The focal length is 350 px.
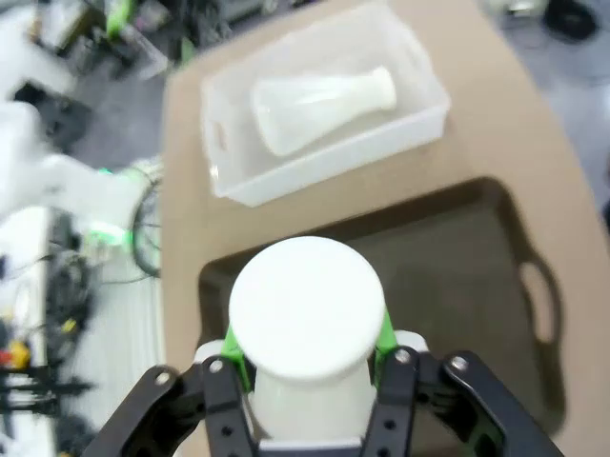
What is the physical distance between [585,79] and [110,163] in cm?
281.6

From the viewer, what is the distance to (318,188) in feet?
1.41

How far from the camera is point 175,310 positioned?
46.3 centimetres

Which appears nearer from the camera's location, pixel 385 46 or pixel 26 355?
pixel 385 46

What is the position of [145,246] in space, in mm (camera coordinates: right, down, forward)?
(-354, 23, 707)

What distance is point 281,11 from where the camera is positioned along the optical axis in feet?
5.68

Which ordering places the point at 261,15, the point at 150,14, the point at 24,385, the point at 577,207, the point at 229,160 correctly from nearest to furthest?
1. the point at 577,207
2. the point at 229,160
3. the point at 24,385
4. the point at 261,15
5. the point at 150,14

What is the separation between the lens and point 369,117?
1.400 feet

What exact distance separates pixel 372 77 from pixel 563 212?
275 mm

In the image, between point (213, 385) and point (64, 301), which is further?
point (64, 301)

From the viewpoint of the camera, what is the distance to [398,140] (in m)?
0.37

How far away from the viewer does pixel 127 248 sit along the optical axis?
723 mm

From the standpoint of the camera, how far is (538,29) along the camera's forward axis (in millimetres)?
1194

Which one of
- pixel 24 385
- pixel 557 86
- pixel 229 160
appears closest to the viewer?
pixel 229 160

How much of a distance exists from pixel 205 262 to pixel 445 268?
311 mm

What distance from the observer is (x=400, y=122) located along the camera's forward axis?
0.34 metres

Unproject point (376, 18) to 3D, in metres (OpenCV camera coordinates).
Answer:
(0.096, -0.300, 0.405)

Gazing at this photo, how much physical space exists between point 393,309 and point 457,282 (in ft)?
0.24

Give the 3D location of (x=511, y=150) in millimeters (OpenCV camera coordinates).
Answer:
(241, -100, 349)

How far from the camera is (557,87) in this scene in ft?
3.63

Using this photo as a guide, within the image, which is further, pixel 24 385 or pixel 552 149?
pixel 24 385

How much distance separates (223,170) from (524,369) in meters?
0.41

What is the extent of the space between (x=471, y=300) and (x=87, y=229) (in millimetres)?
761
